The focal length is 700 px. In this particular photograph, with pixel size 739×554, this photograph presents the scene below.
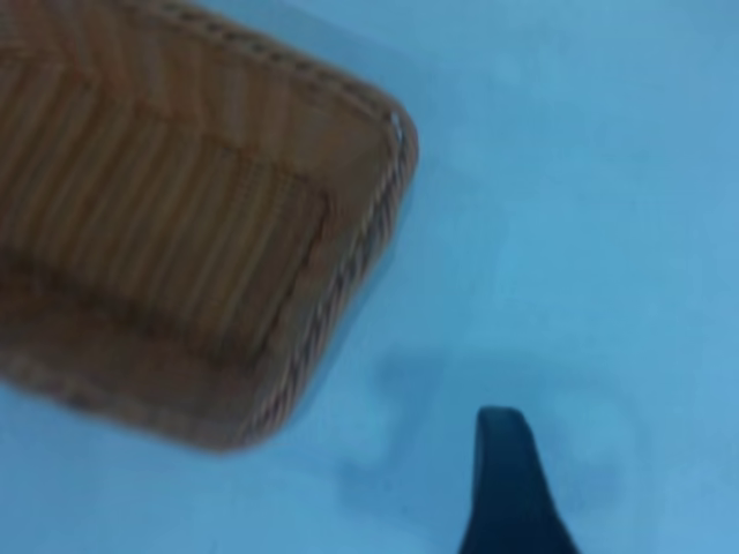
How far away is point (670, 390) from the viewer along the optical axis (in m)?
0.422

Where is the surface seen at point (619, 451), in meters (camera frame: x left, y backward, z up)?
(-0.151, -0.417, -0.100)

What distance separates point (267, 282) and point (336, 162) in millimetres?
82

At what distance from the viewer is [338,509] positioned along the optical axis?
1.346 feet

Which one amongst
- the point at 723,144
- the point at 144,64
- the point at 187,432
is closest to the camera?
the point at 187,432

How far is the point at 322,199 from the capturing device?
421 millimetres

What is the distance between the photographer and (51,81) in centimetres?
43.3

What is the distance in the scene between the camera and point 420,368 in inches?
16.61

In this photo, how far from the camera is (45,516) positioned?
408 millimetres

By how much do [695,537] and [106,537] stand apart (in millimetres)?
340

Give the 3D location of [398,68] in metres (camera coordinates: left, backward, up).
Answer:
(-0.023, -0.448, 0.136)

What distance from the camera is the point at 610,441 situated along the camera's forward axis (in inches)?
16.45

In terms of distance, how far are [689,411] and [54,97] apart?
426 mm

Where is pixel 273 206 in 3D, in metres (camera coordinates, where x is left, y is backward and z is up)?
(0.054, -0.421, 0.046)

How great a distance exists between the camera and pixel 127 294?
0.418 meters

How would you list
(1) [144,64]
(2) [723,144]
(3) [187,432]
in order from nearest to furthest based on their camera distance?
(3) [187,432] → (1) [144,64] → (2) [723,144]

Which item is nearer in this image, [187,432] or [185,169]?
[187,432]

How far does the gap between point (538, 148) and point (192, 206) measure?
8.50 inches

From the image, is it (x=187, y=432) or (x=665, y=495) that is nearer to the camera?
(x=187, y=432)

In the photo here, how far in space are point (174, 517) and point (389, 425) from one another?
0.442 ft

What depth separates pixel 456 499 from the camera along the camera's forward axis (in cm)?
41.2

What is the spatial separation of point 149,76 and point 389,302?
0.190m
